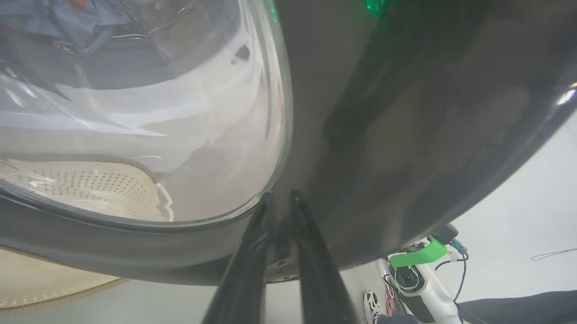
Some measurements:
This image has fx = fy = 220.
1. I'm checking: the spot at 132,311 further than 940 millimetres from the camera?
No.
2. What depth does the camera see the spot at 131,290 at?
473 millimetres.
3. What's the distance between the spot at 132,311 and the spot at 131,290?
44 millimetres.
